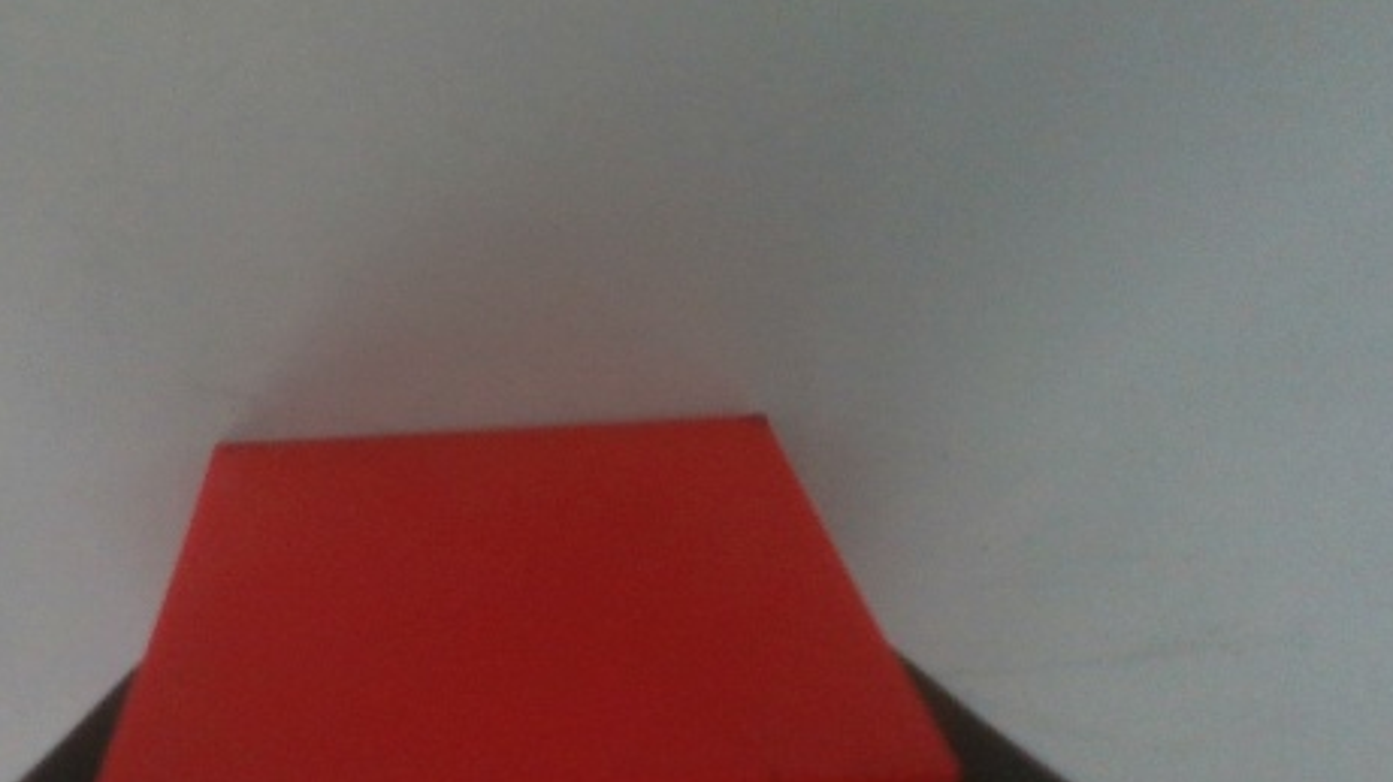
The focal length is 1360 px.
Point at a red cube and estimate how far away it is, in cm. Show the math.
Pixel: (524, 729)
Endpoints: (134, 686), (911, 686)
Apparent span = 911 − 134 = 777 px
Real span ≈ 5.2 cm
Depth = focal length × real span ÷ apparent span = 1360 × 5.2 ÷ 777 = 9.1 cm
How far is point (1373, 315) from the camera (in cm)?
12.3
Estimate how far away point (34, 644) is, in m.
0.125
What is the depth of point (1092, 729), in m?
0.138
